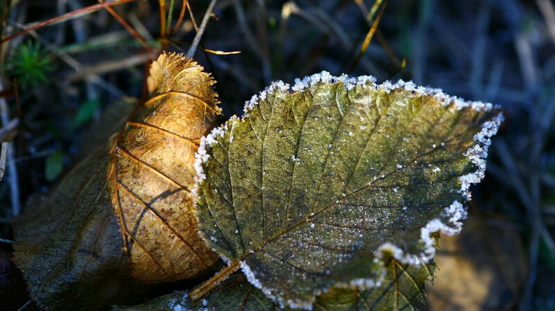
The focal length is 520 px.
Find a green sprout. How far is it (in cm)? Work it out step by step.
Location: (30, 64)
Endpoints: (29, 87), (31, 41)
Size in pixels = √((31 − 29)² + (87 − 41)²) = 46 px
Physical size ≈ 1.3 cm
Distance = focal length × physical size ÷ size in pixels = 520 × 1.3 ÷ 46 = 14.7 cm
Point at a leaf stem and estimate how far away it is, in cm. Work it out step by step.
Location: (213, 281)
Endpoints: (189, 298), (238, 263)
Size in pixels = √((238 − 189)² + (298 − 263)²) = 60 px
Physical size ≈ 1.2 cm
Distance = focal length × physical size ÷ size in pixels = 520 × 1.2 ÷ 60 = 10.4 cm
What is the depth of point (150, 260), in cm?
10.6
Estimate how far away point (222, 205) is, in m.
0.104
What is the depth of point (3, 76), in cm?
14.3
